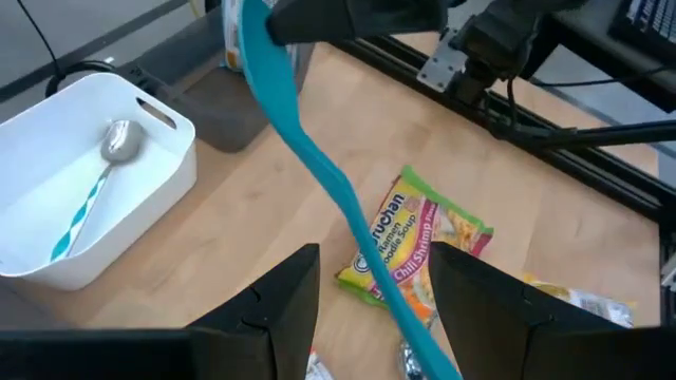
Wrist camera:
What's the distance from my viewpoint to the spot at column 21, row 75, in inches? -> roughly 55.9 in
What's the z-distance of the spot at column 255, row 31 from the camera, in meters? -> roughly 0.143 m
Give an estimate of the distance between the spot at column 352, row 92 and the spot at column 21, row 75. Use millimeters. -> roughly 1650 mm
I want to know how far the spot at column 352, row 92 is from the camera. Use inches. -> roughly 21.2 in
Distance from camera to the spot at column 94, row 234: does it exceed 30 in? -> no
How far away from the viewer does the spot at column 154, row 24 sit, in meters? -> roughly 1.741 m
